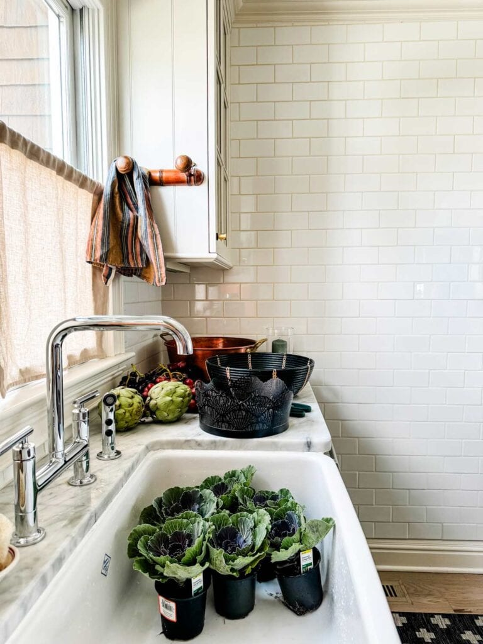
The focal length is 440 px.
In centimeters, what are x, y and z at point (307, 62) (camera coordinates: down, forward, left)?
(-120, 206, -31)

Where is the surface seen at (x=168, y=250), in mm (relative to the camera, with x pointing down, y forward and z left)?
(-238, 1484, 245)

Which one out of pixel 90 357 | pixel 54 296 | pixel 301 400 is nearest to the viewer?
pixel 54 296

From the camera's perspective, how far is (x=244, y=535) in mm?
839

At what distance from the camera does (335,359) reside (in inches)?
84.7

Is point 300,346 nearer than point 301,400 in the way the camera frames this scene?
No

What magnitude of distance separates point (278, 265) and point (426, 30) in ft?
4.11

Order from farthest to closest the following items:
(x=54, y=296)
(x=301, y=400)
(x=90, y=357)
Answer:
1. (x=301, y=400)
2. (x=90, y=357)
3. (x=54, y=296)

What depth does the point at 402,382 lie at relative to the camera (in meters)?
2.14

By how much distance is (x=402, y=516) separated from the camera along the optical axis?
2174 millimetres

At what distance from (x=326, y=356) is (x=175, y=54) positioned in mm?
1404

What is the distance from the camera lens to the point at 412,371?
214 cm

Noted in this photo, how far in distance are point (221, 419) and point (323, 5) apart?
1.91 meters

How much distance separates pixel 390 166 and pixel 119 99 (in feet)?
4.14

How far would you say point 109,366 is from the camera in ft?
4.42

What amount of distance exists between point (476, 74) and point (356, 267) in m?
1.01

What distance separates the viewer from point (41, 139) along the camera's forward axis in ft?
3.84

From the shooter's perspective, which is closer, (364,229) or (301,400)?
(301,400)

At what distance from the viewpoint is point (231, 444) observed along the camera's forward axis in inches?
46.1

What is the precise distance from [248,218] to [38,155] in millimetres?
1277

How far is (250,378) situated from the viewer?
1271 mm

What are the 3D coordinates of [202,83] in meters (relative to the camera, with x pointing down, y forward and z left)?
(-0.77, 1.44, 0.13)

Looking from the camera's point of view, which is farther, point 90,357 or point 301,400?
point 301,400
